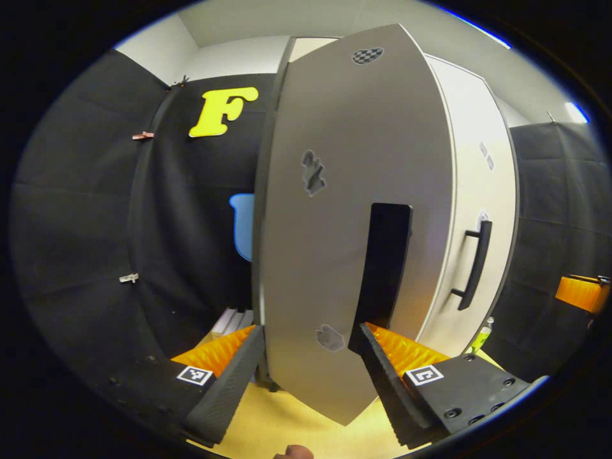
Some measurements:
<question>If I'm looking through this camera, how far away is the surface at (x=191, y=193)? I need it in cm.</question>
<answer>78.5 cm</answer>
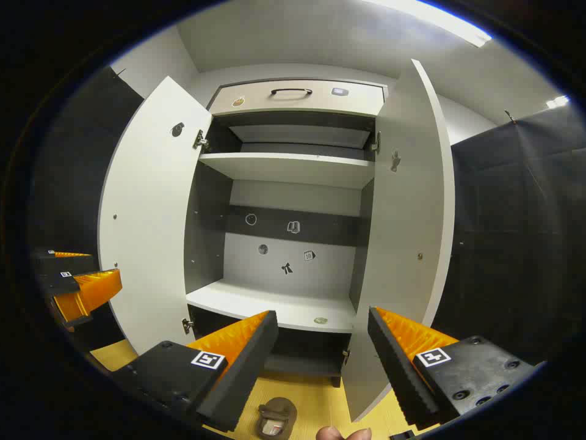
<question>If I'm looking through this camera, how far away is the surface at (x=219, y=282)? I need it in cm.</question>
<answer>67.3 cm</answer>
